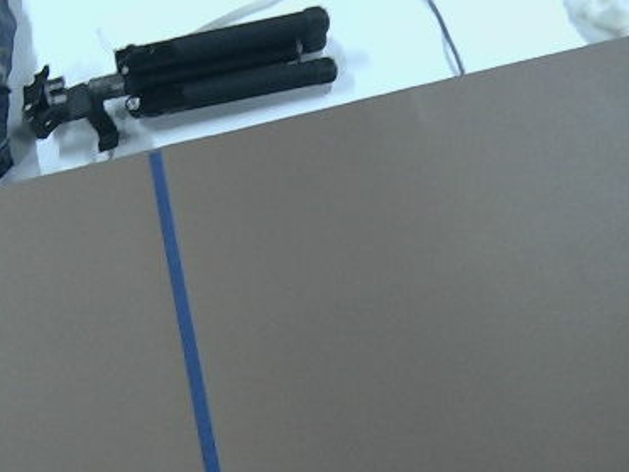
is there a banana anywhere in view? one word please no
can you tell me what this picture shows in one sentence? a plain brownish-grey surface with a blue stripe running down it, and beyond its edge a black folded tripod-like stand and some cable on a white surface.
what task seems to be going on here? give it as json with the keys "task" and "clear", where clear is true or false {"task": "no obvious task, just a view over a mostly bare surface", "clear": false}
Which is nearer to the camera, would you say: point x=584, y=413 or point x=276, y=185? It's point x=584, y=413.
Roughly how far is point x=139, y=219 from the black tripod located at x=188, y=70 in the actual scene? Approximately 22 centimeters.
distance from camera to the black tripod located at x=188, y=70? 74 centimeters from the camera.
